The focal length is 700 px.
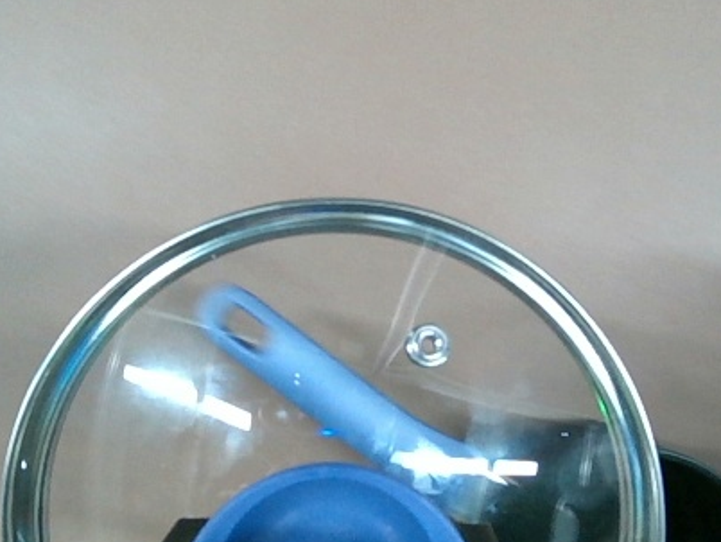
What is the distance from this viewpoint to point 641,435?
0.177m

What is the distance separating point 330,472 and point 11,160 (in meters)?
0.368

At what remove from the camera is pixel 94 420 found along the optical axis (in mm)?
366

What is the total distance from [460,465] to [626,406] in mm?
154

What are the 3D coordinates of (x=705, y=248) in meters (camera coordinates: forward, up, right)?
(0.412, 0.013, 0.207)

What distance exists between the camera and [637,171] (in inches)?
16.24

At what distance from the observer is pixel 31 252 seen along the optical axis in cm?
42.4

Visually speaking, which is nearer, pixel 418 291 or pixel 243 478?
pixel 243 478

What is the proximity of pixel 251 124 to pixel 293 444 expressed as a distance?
0.188m

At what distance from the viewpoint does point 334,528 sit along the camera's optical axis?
0.131 metres

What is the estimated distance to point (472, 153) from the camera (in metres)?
0.416

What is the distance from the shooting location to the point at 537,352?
1.320ft

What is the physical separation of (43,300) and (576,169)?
1.082 feet

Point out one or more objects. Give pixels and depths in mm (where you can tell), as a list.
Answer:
- handle (318,384): 319 mm
- lid (138,420)

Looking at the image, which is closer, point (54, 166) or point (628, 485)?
point (628, 485)

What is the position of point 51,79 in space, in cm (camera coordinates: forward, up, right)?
(42.2, 11.3, -18.3)

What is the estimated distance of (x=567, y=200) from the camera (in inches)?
16.30

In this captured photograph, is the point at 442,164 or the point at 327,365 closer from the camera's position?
the point at 327,365
